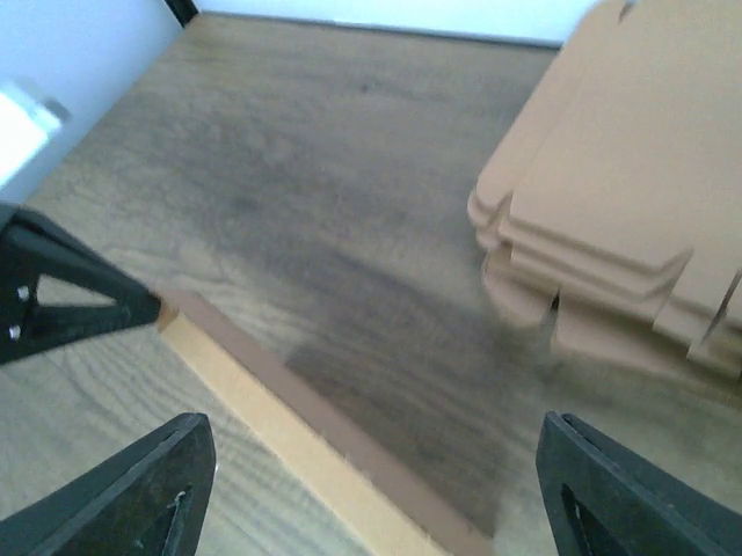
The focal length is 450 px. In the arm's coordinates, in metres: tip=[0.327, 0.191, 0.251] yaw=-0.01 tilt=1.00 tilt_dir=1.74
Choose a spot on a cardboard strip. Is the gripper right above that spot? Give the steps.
Cardboard strip: pixel (377, 497)
Going straight down, the gripper lands at: (469, 512)
Error right in the picture ≈ -0.026 m
Error up in the picture ≈ -0.002 m
Picture right, in the arm's axes = (cos(yaw), sin(yaw)) = (cos(-0.01), sin(-0.01)) = (1.000, -0.010)
Picture up, in the arm's axes = (-sin(yaw), cos(yaw)) = (0.010, 1.000)
Move = error right * picture right + error up * picture up = -0.026 * (1.000, -0.010) + (-0.002) * (0.010, 1.000) = (-0.026, -0.002) m
New position = tip + move = (0.327, 0.191) + (-0.026, -0.002) = (0.301, 0.189) m
Distance to move = sqrt((-0.026)^2 + (-0.002)^2) = 0.026 m
Lined up (within 0.02 m)? 0.026 >= 0.02, so no
